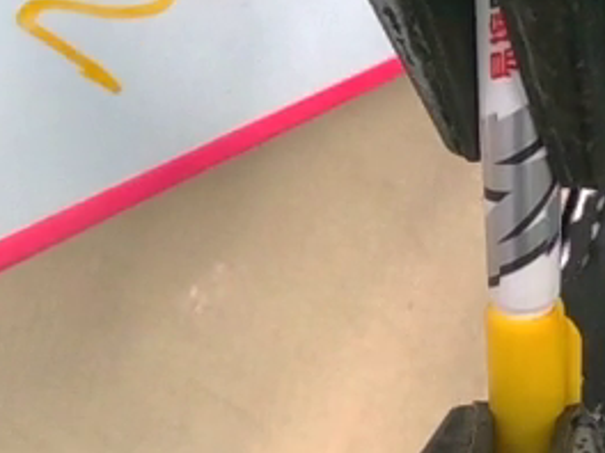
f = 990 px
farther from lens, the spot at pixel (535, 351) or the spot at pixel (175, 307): spot at pixel (175, 307)
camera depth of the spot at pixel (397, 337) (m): 0.360
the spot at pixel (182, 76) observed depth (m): 0.266
